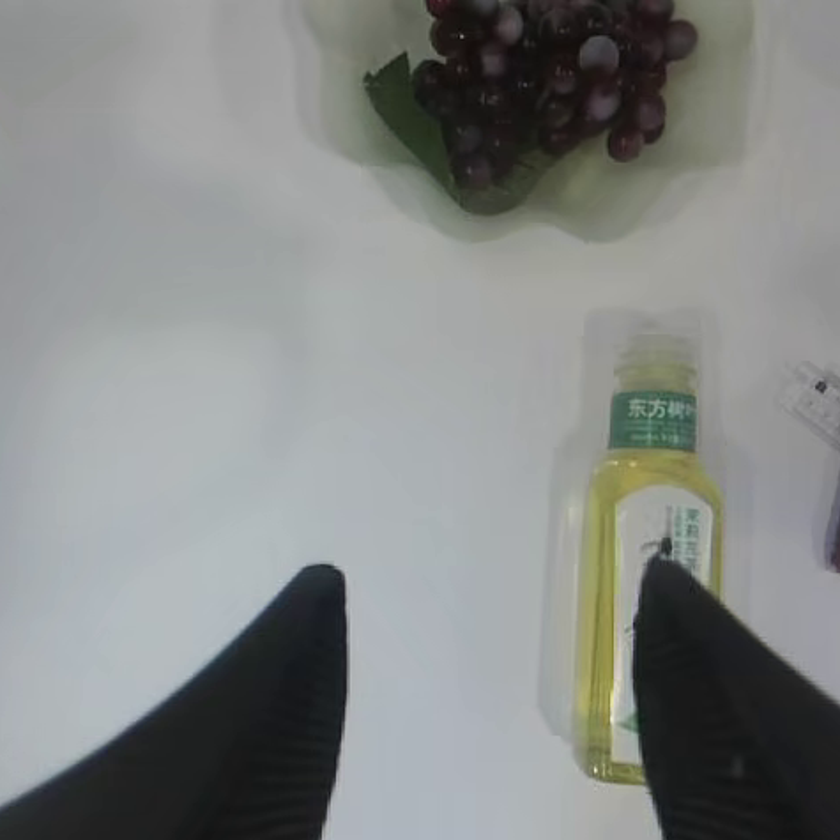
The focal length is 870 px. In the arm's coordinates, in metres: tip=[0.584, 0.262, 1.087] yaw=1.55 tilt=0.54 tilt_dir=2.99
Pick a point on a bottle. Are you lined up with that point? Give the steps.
Bottle: at (655, 503)
Going straight down, the gripper lands at: (431, 564)
Offset right in the picture ~ 0.096 m
Offset up in the picture ~ 0.029 m
Picture right, in the arm's axes = (cos(yaw), sin(yaw)) = (cos(1.55), sin(1.55)) = (0.021, 1.000)
Picture up, in the arm's axes = (-sin(yaw), cos(yaw)) = (-1.000, 0.021)
Move = offset right * picture right + offset up * picture up = 0.096 * (0.021, 1.000) + 0.029 * (-1.000, 0.021) = (-0.027, 0.097) m
Goal = tip + move = (0.584, 0.262) + (-0.027, 0.097) = (0.557, 0.359) m
Distance to move = sqrt((-0.027)**2 + 0.097**2) = 0.101 m
Lined up (within 0.02 m)? 0.101 >= 0.02, so no
